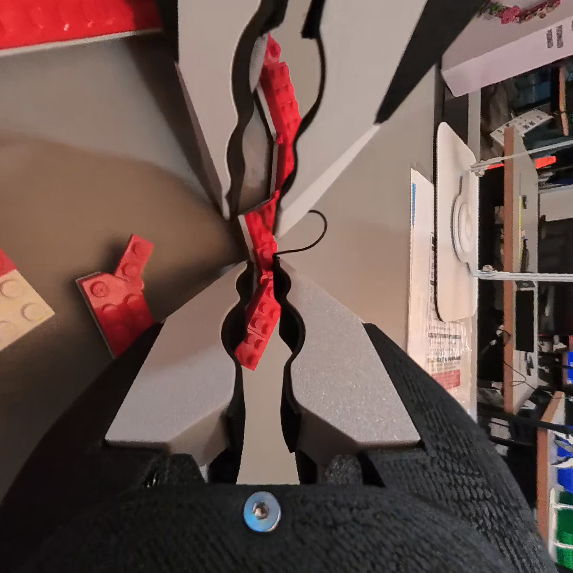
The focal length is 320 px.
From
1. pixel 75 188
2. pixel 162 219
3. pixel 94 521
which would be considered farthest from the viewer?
pixel 162 219

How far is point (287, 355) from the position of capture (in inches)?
7.28

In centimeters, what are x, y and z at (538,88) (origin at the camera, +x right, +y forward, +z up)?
(296.1, 401.8, 234.2)

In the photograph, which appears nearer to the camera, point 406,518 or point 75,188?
point 406,518

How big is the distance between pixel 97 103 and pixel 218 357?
102 millimetres

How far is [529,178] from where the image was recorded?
5.541ft

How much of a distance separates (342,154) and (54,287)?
4.22 inches

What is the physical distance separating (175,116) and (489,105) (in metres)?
4.670

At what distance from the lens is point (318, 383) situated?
77 mm

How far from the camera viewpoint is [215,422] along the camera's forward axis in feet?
0.221

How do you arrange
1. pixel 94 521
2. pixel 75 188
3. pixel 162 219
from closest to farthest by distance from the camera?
1. pixel 94 521
2. pixel 75 188
3. pixel 162 219

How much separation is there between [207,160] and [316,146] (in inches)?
1.75

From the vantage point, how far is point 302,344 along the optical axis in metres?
0.089

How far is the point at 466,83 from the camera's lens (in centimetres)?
39.1

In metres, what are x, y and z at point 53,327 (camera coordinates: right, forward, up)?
(-0.078, 0.100, -0.013)

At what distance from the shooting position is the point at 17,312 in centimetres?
8.4

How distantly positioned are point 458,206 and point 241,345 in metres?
0.361

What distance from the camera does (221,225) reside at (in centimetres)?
15.1

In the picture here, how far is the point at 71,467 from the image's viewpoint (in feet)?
0.187

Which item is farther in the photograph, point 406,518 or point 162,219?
point 162,219

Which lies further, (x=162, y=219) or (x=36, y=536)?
(x=162, y=219)

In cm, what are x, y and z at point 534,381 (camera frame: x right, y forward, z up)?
(125.4, 170.8, -48.4)

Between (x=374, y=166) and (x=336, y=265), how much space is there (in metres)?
0.097
